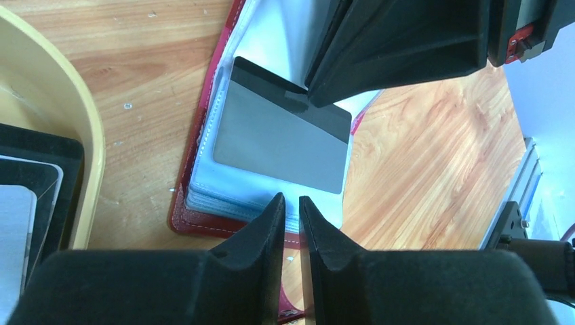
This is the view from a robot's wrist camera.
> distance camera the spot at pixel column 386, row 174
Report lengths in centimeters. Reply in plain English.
It's about 23.2 cm away.
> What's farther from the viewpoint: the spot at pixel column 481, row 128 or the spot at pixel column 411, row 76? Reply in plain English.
The spot at pixel column 481, row 128 is farther.
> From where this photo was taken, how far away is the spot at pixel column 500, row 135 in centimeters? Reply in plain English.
Roughly 42.2 cm from the viewpoint.
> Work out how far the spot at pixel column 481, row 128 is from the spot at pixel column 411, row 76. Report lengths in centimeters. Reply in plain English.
About 30.4 cm.
